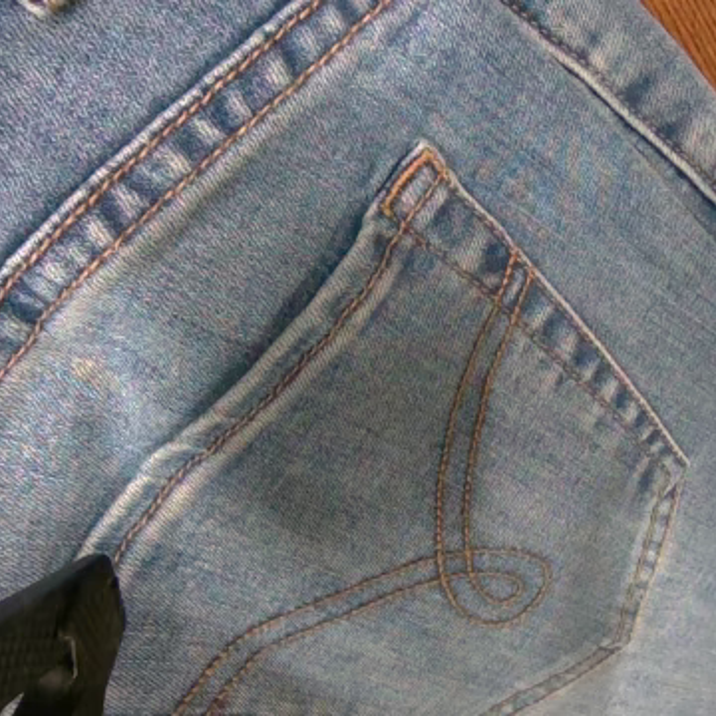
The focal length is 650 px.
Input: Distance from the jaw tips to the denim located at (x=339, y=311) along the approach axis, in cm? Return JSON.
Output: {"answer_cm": 4.7}
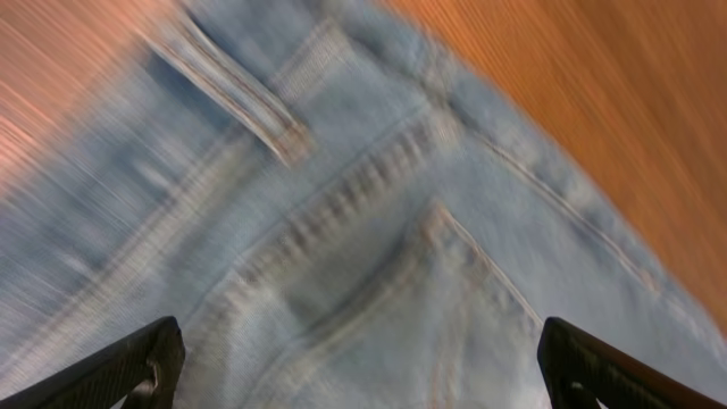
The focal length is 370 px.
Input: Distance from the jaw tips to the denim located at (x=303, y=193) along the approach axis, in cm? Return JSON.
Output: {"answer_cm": 7.1}
